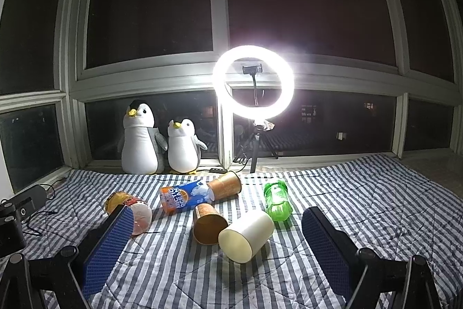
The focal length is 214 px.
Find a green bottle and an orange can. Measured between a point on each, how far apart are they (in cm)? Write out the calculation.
Green bottle: pixel (277, 200), depth ≈ 47.7 cm
Orange can: pixel (140, 218), depth ≈ 44.5 cm
Offset across the image ≈ 31.8 cm
Depth offset = 47.7 − 44.5 = 3.2 cm
Total distance = √(offset across the image² + depth offset²) = √(31.8² + 3.2²) = 32.0 cm
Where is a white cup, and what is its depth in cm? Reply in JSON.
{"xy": [245, 235], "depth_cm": 34.5}
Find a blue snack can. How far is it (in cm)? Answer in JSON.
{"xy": [185, 195], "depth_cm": 54.1}
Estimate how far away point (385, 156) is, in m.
0.673
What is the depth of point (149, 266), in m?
0.346
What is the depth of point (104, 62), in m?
0.814
